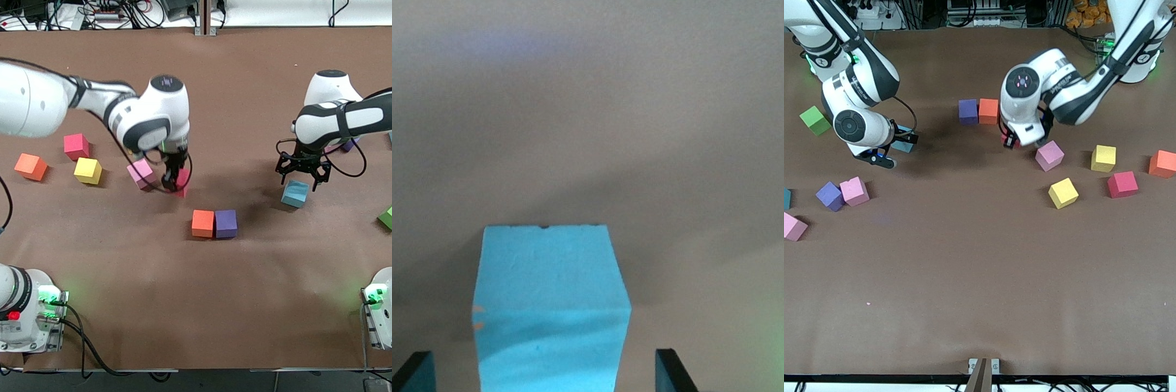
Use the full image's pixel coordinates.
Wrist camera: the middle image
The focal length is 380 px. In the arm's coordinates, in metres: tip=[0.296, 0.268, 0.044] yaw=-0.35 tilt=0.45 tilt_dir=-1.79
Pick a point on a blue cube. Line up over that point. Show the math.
Blue cube: at (549, 308)
Spot straight below the gripper: (546, 354)
Offset right in the picture ≈ 0.003 m
Offset up in the picture ≈ 0.031 m
Picture right, in the arm's axes = (cos(yaw), sin(yaw)) = (cos(-0.35), sin(-0.35)) = (0.939, -0.343)
Picture up, in the arm's axes = (-sin(yaw), cos(yaw)) = (0.343, 0.939)
Move = offset right · picture right + offset up · picture up = 0.003 · (0.939, -0.343) + 0.031 · (0.343, 0.939) = (0.013, 0.028) m
Goal = tip + move = (0.296, 0.268) + (0.013, 0.028) = (0.309, 0.296) m
Distance to move = √(0.013² + 0.028²) = 0.031 m
Already lined up (within 0.02 m)? 0.031 ≥ 0.02, so no
